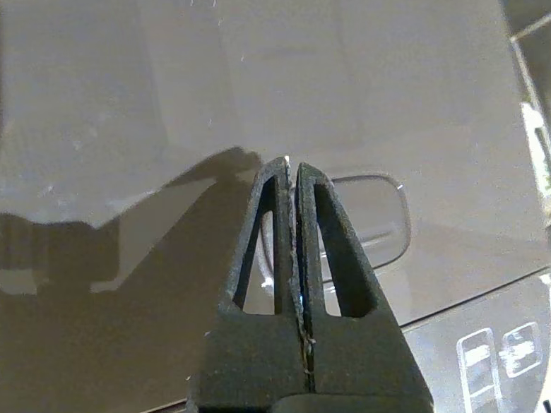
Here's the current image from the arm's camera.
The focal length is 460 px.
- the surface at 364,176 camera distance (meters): 0.181
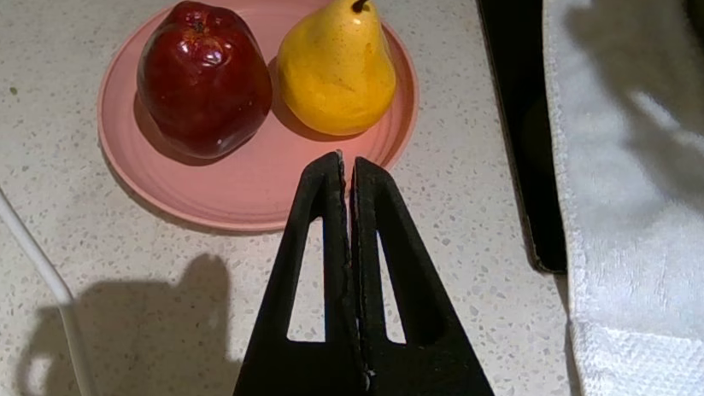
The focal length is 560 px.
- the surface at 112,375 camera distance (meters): 0.270
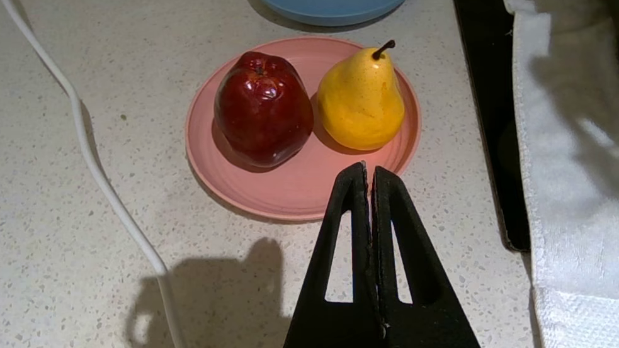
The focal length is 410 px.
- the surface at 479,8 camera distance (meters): 0.429
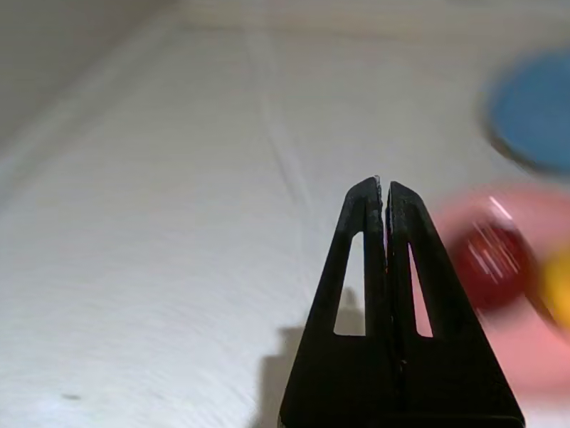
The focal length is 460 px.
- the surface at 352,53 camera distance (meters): 0.628
